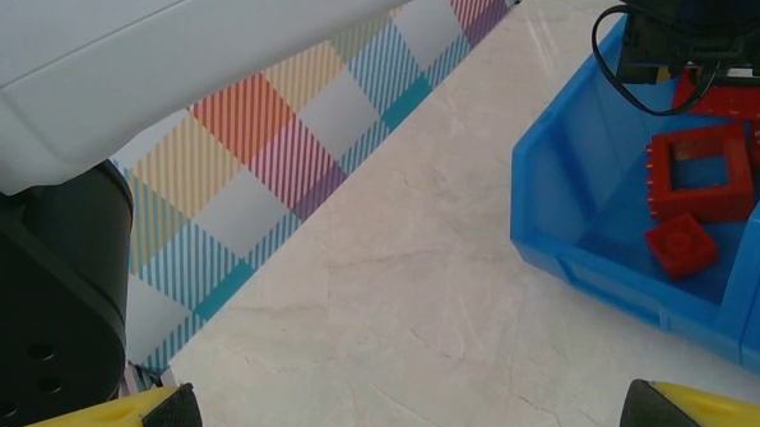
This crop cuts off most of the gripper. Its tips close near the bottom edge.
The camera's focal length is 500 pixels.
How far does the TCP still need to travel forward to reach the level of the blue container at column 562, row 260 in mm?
216
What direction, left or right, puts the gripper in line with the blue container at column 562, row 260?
right
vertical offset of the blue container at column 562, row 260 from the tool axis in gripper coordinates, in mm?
95 down
